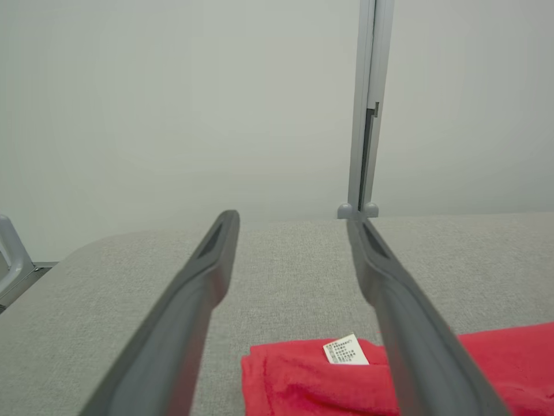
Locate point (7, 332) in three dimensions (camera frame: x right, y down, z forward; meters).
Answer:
(-0.286, 0.133, 0.315)

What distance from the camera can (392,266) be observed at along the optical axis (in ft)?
0.255

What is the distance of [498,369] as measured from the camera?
8.04 inches

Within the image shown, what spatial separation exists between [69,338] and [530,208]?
1.007 metres

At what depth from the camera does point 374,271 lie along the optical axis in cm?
7.9

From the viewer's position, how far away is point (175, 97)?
0.673 metres

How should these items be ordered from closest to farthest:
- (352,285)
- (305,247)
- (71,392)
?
(71,392), (352,285), (305,247)

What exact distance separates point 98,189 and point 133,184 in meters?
0.103

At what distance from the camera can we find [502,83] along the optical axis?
58.6cm

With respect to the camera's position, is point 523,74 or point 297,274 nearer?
point 297,274

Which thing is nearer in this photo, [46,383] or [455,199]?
[46,383]

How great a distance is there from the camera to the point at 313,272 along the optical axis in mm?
339

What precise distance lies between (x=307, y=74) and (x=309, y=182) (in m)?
0.262

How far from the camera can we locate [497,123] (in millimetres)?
628

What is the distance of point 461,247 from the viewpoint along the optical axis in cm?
35.4

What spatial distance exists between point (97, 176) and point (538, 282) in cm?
93.5

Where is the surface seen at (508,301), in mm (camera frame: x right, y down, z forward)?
(234, 96, 266)

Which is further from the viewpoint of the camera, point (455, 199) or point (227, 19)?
point (455, 199)

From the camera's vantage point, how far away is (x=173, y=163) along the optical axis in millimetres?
753

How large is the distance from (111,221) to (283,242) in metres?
0.666

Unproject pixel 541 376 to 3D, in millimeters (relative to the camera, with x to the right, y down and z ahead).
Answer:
(195, 126, 188)

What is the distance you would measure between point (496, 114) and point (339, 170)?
0.397 metres

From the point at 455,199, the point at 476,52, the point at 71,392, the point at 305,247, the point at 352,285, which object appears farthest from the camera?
the point at 455,199
